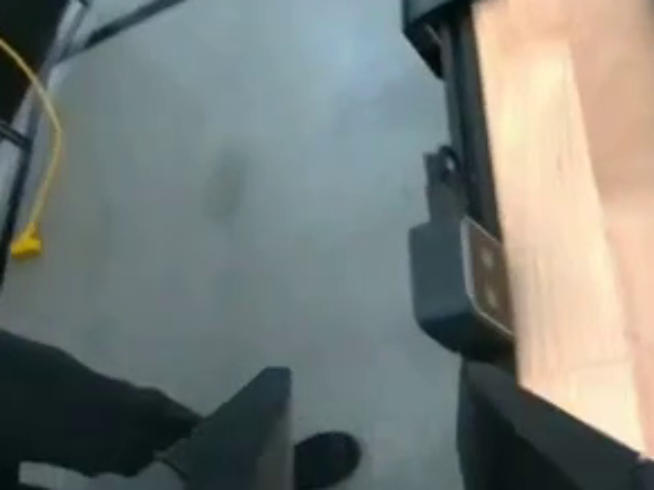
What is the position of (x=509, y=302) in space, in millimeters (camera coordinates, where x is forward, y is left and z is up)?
(324, -80, -26)

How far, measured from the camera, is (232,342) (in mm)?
1508

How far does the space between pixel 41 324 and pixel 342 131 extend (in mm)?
952

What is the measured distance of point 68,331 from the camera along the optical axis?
1807 millimetres

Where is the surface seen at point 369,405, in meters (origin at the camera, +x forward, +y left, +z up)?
(1.286, -0.074, -0.286)

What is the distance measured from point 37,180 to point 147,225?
22.68 inches

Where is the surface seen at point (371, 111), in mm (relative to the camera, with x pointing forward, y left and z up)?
(1564, -93, 284)

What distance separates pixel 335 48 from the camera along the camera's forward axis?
1707 mm

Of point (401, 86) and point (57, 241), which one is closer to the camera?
point (401, 86)

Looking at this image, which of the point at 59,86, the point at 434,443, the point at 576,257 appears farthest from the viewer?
the point at 59,86

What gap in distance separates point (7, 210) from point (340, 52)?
115.1 centimetres

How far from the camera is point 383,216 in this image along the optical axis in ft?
4.708

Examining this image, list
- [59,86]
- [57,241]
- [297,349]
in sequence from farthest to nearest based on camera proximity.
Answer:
[59,86] → [57,241] → [297,349]

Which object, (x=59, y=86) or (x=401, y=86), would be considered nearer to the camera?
(x=401, y=86)

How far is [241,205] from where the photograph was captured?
1.658 m

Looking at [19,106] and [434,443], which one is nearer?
[434,443]

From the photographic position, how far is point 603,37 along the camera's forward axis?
0.359 metres

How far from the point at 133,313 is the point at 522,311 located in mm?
1487

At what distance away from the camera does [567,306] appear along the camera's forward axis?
0.315 meters

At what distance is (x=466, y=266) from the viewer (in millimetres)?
288

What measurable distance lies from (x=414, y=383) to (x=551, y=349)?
97.2 cm

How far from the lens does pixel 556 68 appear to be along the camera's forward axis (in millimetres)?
366

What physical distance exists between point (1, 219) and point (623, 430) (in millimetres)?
2175
